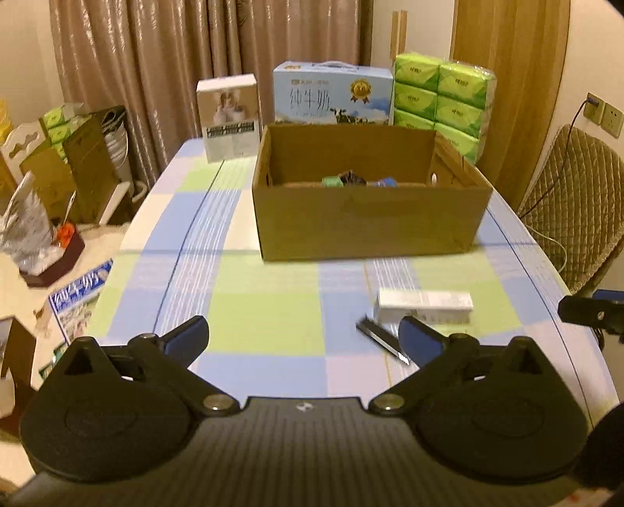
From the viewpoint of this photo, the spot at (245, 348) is 322 mm away.
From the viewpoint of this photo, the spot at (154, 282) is 391 mm away.
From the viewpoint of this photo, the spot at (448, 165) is 458 mm away.
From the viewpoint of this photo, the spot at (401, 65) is 625 mm away.
